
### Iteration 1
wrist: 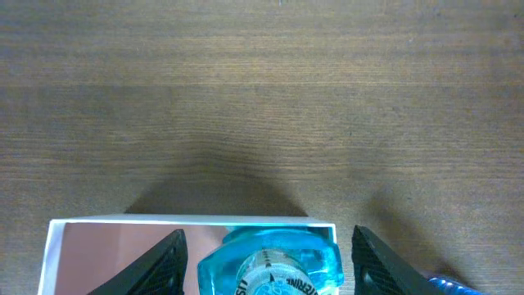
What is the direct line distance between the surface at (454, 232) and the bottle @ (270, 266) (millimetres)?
around 255 mm

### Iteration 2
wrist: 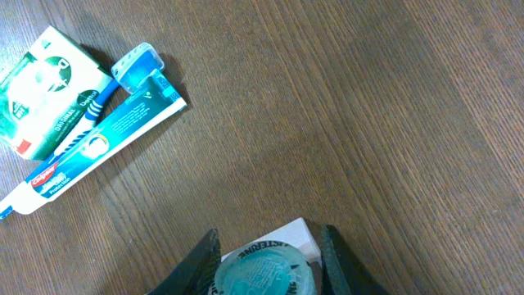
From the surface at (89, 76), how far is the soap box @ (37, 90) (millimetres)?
around 38 mm
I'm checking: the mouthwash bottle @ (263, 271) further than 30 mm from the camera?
yes
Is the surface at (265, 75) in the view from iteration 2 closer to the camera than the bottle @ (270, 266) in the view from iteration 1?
no
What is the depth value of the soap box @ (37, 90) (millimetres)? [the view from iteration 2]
around 189 mm
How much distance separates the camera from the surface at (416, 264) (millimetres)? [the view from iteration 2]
around 183 mm
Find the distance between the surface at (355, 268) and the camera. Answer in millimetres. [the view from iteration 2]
around 66 mm
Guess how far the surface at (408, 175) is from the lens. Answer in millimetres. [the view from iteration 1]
around 275 mm
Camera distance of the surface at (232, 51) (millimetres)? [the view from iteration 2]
around 214 mm
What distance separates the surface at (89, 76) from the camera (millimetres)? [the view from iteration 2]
around 193 mm
